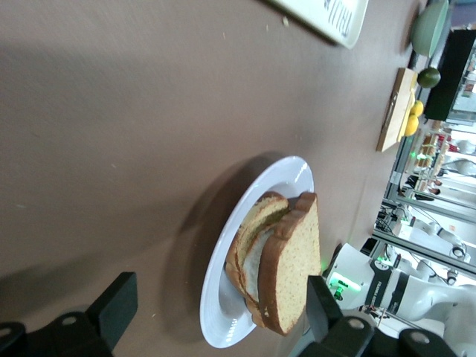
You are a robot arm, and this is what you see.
Q: Should the gripper move right or left so that it ends up farther from the bread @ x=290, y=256?
A: Left
Q: What should the robot do to move the bread @ x=290, y=256 to where the plate @ x=225, y=316 is? Give the distances along the camera's left/right, up/down and forward/back.
A: 2.5 inches left, 2.6 inches down and 0.5 inches forward
